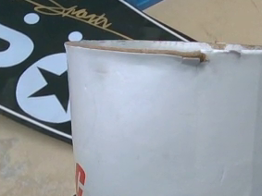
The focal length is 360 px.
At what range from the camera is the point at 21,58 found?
487 millimetres

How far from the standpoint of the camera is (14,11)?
20.85 inches

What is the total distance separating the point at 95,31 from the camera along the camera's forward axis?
20.14 inches

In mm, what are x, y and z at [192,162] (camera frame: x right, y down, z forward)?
(14, 14, 79)

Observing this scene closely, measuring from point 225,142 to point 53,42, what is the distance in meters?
0.448

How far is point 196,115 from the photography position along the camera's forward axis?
0.078 m

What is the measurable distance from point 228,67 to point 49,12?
484mm

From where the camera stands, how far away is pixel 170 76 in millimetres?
77

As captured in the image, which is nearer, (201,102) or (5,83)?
(201,102)

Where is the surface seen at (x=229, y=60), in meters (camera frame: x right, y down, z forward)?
(0.021, -0.008, 0.076)

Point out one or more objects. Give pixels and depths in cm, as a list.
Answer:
- long white tube [175,190]: 8.0 cm

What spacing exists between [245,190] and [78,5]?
1.598 ft

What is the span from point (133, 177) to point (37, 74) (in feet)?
1.340

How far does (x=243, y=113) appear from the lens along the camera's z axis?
0.080 meters

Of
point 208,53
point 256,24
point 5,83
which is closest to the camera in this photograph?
point 208,53

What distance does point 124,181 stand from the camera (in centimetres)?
8.5

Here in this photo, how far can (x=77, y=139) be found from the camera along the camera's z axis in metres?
0.098

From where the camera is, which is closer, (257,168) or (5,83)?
(257,168)
